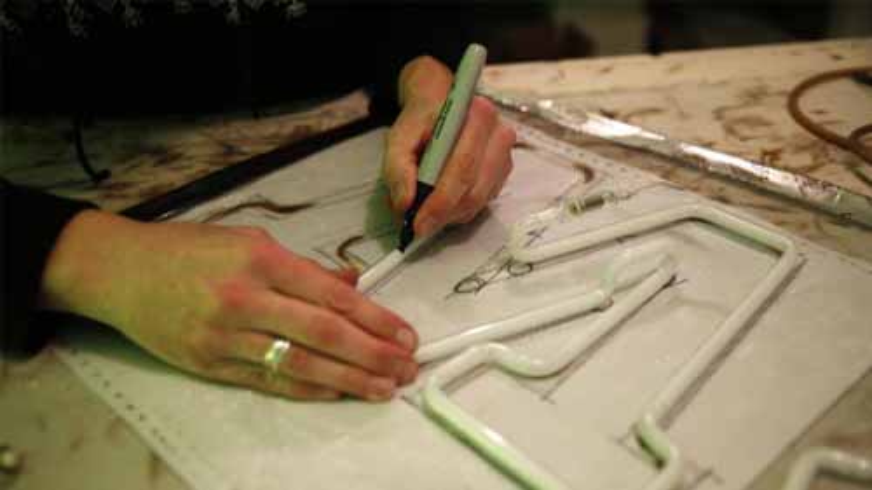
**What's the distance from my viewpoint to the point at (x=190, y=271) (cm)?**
roughly 43.8 centimeters

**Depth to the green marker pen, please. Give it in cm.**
roughly 52.3 centimeters

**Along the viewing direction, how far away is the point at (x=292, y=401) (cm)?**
roughly 43.5 centimeters

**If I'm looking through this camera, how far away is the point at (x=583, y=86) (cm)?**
roughly 72.8 centimeters

